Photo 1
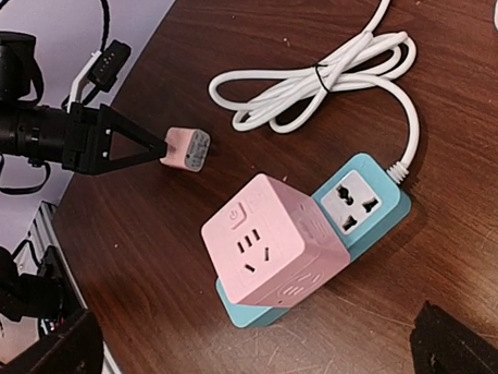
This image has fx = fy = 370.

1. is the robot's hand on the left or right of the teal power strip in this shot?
left
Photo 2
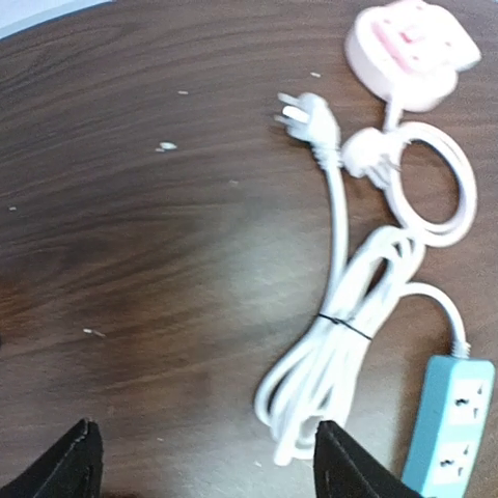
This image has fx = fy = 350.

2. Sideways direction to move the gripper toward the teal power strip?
right
